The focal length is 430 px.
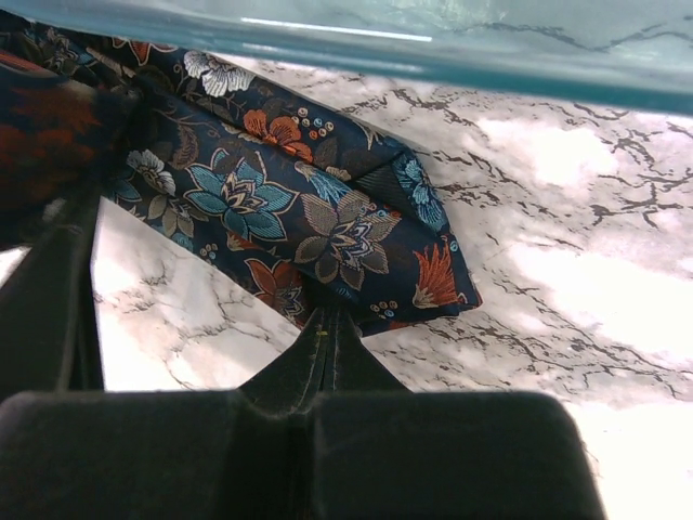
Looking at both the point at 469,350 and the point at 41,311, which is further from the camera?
the point at 469,350

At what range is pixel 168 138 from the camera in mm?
142

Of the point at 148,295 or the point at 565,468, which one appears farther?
the point at 148,295

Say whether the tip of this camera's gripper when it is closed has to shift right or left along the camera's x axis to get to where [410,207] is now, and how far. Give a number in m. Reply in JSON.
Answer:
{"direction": "right", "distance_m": 0.024}

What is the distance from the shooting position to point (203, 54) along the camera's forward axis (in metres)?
0.14

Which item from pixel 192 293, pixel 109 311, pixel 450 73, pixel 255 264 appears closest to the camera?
pixel 450 73

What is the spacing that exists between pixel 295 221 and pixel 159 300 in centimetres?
10.3

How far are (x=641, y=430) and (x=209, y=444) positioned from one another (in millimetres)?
154

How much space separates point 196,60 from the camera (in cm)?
13.6

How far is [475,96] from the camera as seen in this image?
4.54 inches

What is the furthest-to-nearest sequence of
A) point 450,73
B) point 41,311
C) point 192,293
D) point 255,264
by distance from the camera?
point 192,293
point 255,264
point 450,73
point 41,311

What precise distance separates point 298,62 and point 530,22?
6.5 cm

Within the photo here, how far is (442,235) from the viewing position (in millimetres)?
127

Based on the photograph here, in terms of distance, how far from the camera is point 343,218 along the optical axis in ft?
0.42

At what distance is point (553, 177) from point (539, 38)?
3.5 centimetres

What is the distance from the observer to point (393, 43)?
118 mm

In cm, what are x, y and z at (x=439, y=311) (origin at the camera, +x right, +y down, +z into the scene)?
(2.7, 1.5, 13.0)

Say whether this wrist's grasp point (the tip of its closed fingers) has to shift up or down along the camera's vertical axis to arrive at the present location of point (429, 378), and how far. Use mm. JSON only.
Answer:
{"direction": "down", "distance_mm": 24}

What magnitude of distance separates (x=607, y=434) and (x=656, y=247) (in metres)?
0.07

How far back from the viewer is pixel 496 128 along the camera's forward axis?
0.383 ft

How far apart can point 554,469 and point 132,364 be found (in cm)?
24.4

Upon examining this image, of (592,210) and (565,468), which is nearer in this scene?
(565,468)

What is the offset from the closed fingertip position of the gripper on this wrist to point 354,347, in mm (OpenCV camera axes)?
(7, 1, -43)

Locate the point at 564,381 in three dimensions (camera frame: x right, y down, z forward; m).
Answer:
(0.071, 0.040, 0.140)

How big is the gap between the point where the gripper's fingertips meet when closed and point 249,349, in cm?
6.0

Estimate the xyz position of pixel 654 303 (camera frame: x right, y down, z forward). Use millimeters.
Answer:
(87, 12, 120)

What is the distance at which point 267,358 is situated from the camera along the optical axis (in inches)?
7.40
